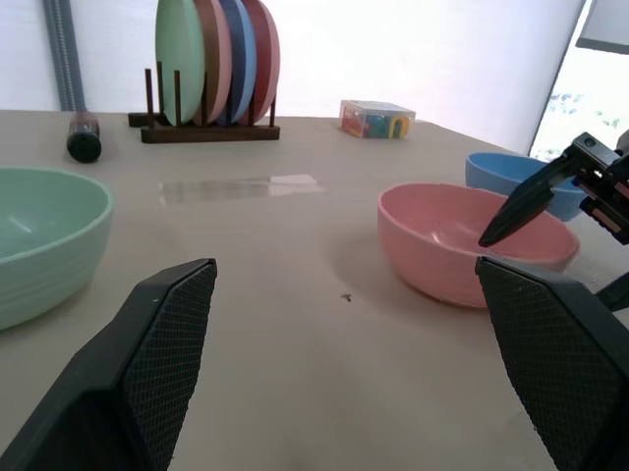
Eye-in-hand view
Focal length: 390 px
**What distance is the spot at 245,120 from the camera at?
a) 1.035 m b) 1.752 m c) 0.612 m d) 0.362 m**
c

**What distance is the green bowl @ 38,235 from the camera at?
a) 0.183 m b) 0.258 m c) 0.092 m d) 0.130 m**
b

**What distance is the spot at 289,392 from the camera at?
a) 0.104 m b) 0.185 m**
b

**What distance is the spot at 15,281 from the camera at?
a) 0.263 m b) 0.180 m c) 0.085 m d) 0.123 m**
b

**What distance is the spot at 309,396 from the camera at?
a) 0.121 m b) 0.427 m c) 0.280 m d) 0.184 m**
d

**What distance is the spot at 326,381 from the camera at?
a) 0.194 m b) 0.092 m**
a

